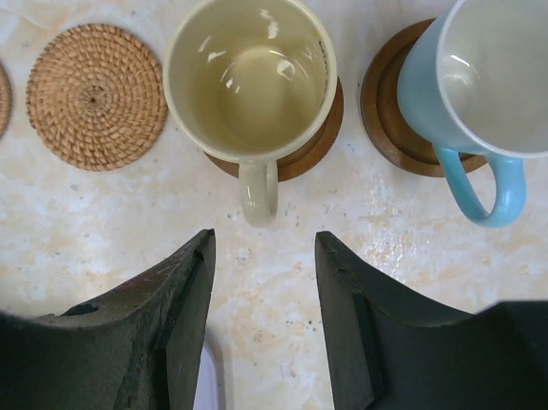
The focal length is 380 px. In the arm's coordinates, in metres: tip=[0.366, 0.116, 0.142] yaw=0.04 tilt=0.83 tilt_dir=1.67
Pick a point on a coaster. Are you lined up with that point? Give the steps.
Coaster: at (95, 97)
Spot straight below the gripper: (272, 219)
Offset right in the picture ≈ -0.135 m
Offset up in the picture ≈ 0.077 m
Picture right, in the arm's axes = (cos(yaw), sin(yaw)) = (cos(0.04), sin(0.04)) = (0.999, 0.040)
Picture up, in the arm's axes = (-sin(yaw), cos(yaw)) = (-0.040, 0.999)
Move = offset right · picture right + offset up · picture up = -0.135 · (0.999, 0.040) + 0.077 · (-0.040, 0.999) = (-0.138, 0.072) m
New position = tip + move = (0.366, 0.116) + (-0.138, 0.072) = (0.228, 0.188) m
Distance to move = √((-0.138)² + 0.072²) = 0.156 m
Lined up (within 0.02 m)? 0.156 ≥ 0.02, so no
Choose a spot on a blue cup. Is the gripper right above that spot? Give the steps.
Blue cup: at (490, 78)
Spot straight below the gripper: (272, 219)
Offset right in the picture ≈ 0.138 m
Offset up in the picture ≈ 0.086 m
Picture right, in the arm's axes = (cos(yaw), sin(yaw)) = (cos(0.04), sin(0.04)) = (0.999, 0.040)
Picture up, in the arm's axes = (-sin(yaw), cos(yaw)) = (-0.040, 0.999)
Move = offset right · picture right + offset up · picture up = 0.138 · (0.999, 0.040) + 0.086 · (-0.040, 0.999) = (0.134, 0.091) m
New position = tip + move = (0.366, 0.116) + (0.134, 0.091) = (0.500, 0.207) m
Distance to move = √(0.134² + 0.091²) = 0.162 m
Lined up (within 0.02 m)? 0.162 ≥ 0.02, so no
